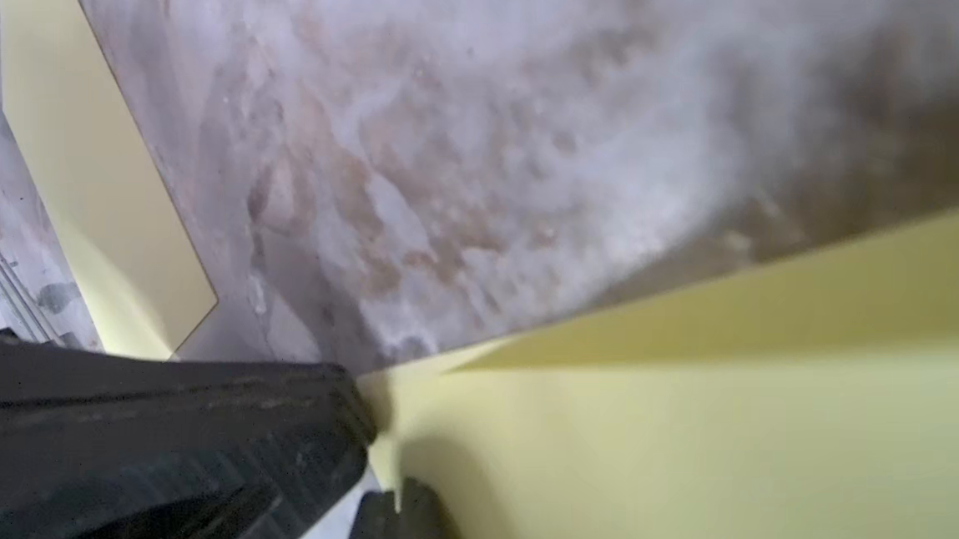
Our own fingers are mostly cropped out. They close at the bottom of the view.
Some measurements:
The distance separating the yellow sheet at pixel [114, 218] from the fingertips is 136 mm.
